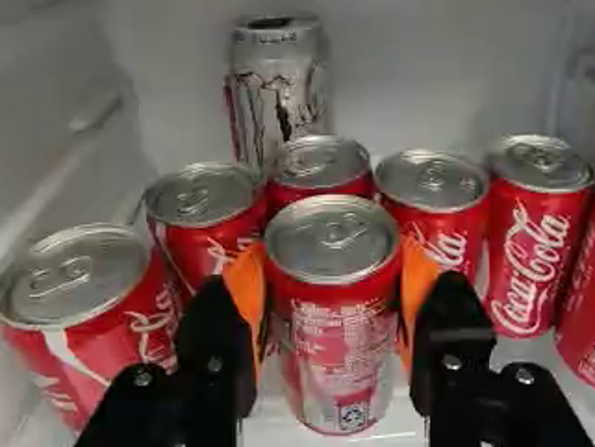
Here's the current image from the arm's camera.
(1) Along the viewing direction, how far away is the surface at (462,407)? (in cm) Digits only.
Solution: 11.5
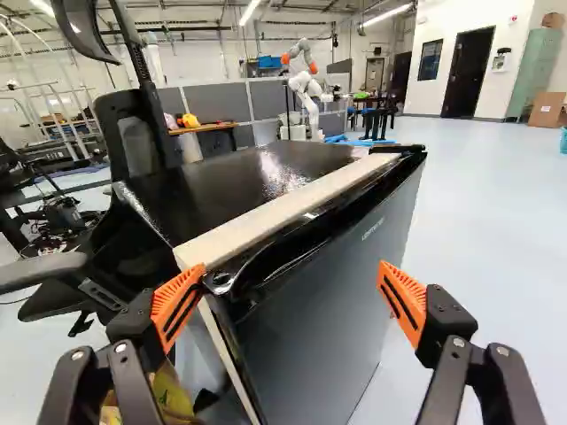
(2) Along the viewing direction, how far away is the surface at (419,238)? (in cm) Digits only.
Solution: 144.1
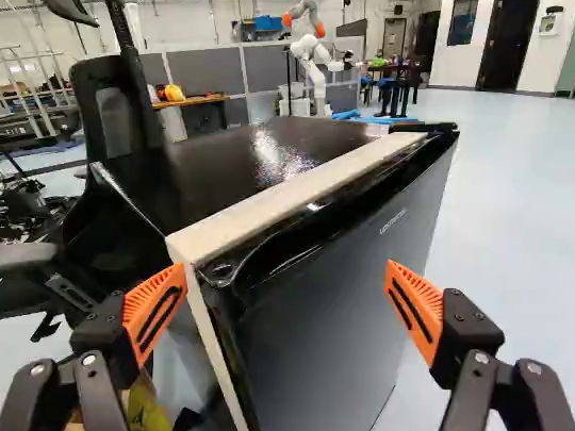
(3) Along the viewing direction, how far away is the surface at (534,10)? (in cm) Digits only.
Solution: 445.1
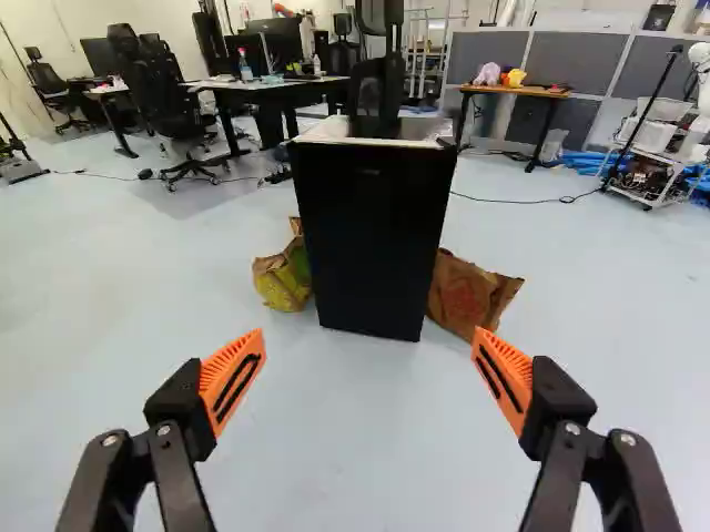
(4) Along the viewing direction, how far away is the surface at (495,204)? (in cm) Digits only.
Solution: 212.5
